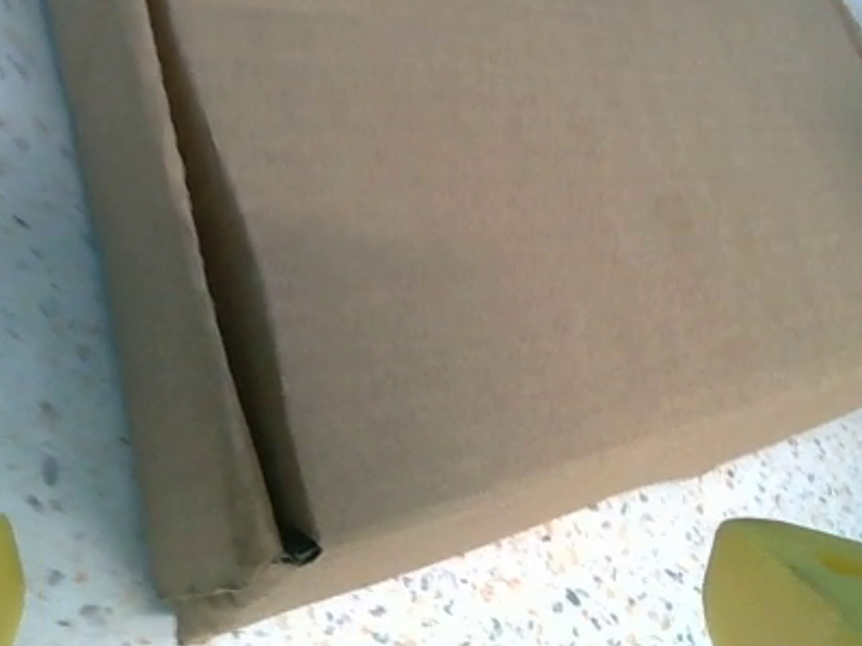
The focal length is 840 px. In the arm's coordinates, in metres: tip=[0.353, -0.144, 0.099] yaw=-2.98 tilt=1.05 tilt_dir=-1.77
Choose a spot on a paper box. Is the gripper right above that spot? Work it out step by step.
Paper box: at (523, 189)
Spot straight below the gripper: (117, 606)
Offset right in the image ≈ 0.060 m
Offset up in the image ≈ 0.083 m
Image right, in the arm's axes = (cos(yaw), sin(yaw)) = (cos(-2.98), sin(-2.98)) = (-0.987, -0.161)
Image up, in the arm's axes = (-sin(yaw), cos(yaw)) = (0.161, -0.987)
Move = offset right × image right + offset up × image up = 0.060 × (-0.987, -0.161) + 0.083 × (0.161, -0.987) = (-0.046, -0.092) m
New position = tip + move = (0.353, -0.144) + (-0.046, -0.092) = (0.307, -0.236) m
Length of the move = √((-0.046)² + (-0.092)²) = 0.103 m
Lined up (within 0.02 m)? 0.103 ≥ 0.02, so no
